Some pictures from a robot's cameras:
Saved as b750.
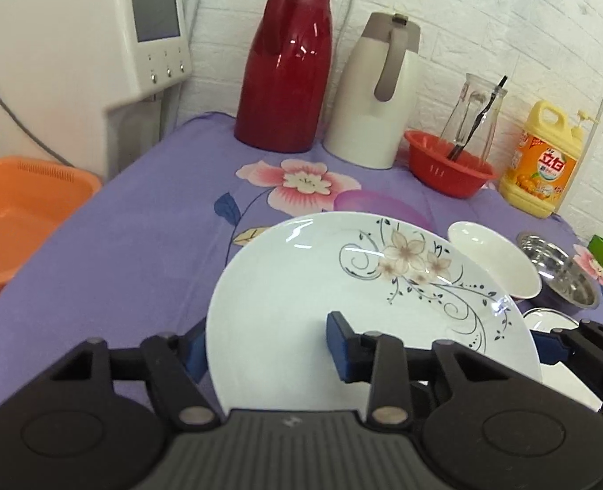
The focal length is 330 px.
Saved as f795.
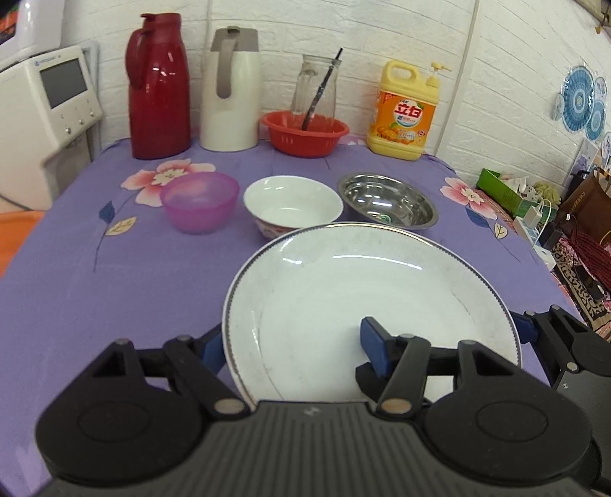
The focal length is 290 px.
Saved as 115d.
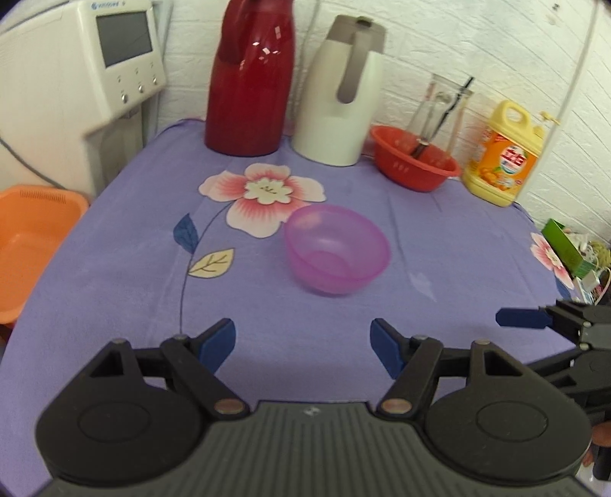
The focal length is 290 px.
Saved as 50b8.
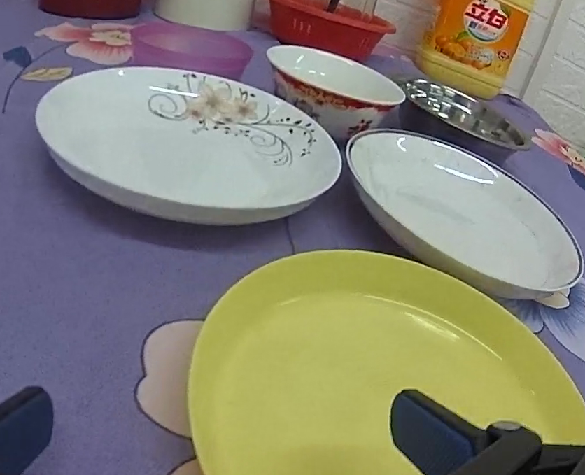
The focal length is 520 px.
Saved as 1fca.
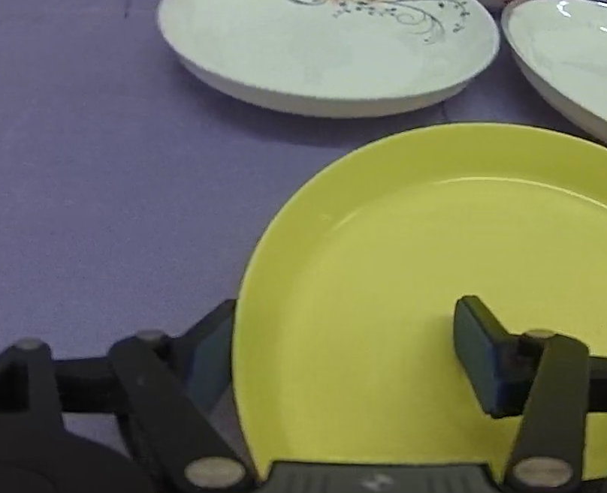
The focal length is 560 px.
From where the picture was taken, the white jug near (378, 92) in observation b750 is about 42.6 cm away.
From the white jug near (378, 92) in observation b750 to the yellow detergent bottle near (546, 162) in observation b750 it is 40.0 cm.
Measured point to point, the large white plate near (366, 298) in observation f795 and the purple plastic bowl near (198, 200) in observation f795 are 29.0 cm apart.
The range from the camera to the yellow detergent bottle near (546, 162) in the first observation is 51.7 cm.
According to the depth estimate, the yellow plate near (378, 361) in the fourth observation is 22.1 cm from the camera.
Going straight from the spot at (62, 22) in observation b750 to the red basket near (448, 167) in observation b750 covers 65.3 cm.
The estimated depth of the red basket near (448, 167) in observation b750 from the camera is 47.7 cm.
